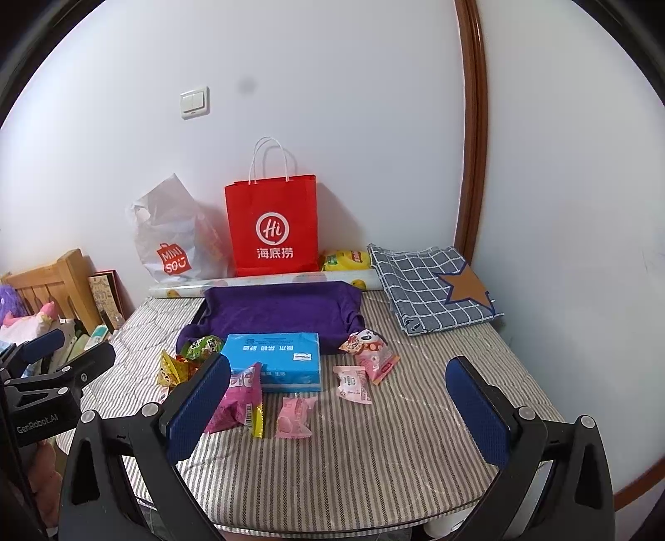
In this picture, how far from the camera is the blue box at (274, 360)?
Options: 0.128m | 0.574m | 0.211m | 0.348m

0.348m

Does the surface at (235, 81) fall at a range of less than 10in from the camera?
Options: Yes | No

No

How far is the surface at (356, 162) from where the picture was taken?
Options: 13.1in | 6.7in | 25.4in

25.4in

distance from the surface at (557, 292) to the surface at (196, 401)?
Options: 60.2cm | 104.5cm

60.2cm

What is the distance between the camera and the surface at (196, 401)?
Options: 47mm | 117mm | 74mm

74mm

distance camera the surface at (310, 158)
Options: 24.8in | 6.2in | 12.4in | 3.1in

24.8in

